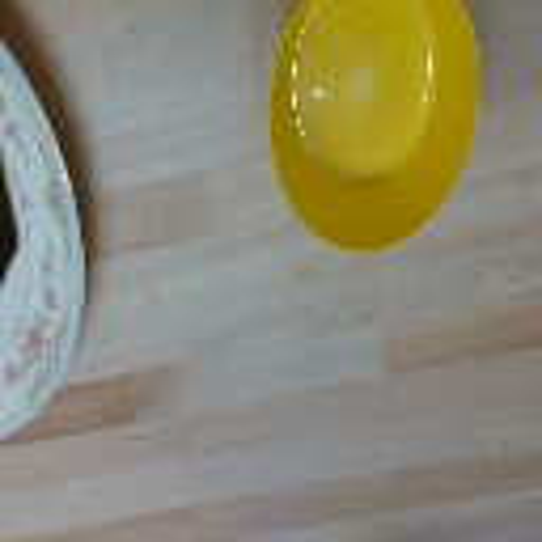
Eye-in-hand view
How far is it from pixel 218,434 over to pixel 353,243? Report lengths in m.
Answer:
0.163 m
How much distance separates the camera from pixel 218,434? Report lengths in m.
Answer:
0.398 m
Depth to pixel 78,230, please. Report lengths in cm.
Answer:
32.2 cm
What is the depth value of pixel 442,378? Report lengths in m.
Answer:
0.380 m
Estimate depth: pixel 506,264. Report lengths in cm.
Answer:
35.1 cm
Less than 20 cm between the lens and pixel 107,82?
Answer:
no
